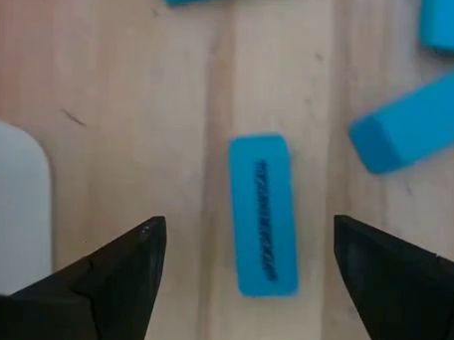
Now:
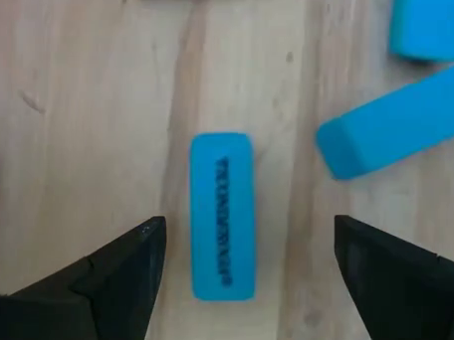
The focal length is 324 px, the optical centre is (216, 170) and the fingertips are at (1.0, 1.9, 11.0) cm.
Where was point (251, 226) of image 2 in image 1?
[292, 225]
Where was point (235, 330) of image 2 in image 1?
[280, 325]
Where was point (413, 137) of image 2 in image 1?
[449, 130]
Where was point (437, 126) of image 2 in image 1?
out of view
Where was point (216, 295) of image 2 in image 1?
[260, 291]
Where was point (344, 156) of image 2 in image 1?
[379, 151]
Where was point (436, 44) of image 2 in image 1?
out of view
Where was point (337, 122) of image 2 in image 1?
[369, 118]
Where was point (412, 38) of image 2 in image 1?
[443, 29]
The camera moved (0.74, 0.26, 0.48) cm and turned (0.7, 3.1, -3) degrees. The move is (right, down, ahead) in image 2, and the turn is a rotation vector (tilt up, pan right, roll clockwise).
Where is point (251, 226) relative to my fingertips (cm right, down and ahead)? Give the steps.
In image 1: (292, 225)
Lens distortion: small
With the camera's turn undone = (292, 225) rotated by (-0.7, -3.1, 3) degrees = (271, 232)
Parallax in x = 271 − 251 = 20 px
Pixels from centre = 271 − 216 = 55 px
Depth = (focal length × move right − pixels from centre × move ahead) / parallax = (324 × 0.74 − 55 × 0.48) / 20 = (239.76 − 26.4) / 20 = 213.36 / 20 = 10.7 cm
Right of the camera = (x − centre x) × depth / focal length = (251 − 216) × 10.7 / 324 = 1.2 cm
Down from the camera = (y − centre y) × depth / focal length = (226 − 170) × 10.7 / 324 = 1.8 cm
Offset = (right, down, depth) − fingertips = (1.2, 1.8, 10.7) − (1.0, 1.9, 11.0) = (0.2, -0.1, -0.3) cm
Between the fingers? yes
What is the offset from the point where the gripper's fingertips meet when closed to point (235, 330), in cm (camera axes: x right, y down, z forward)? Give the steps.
In image 1: (280, 325)
Lens distortion: small
With the camera's turn undone = (280, 325) rotated by (-0.7, -3.1, 3) degrees = (254, 331)
Parallax in x = 254 − 235 = 19 px
Pixels from centre = 254 − 216 = 38 px
Depth = (focal length × move right − pixels from centre × move ahead) / parallax = (324 × 0.74 − 38 × 0.48) / 19 = (239.76 − 18.24) / 19 = 221.52 / 19 = 11.7 cm
Right of the camera = (x − centre x) × depth / focal length = (235 − 216) × 11.7 / 324 = 0.7 cm
Down from the camera = (y − centre y) × depth / focal length = (330 − 170) × 11.7 / 324 = 5.8 cm
Offset = (right, down, depth) − fingertips = (0.7, 5.8, 11.7) − (1.0, 1.9, 11.0) = (-0.3, 3.9, 0.7) cm
Between the fingers? no
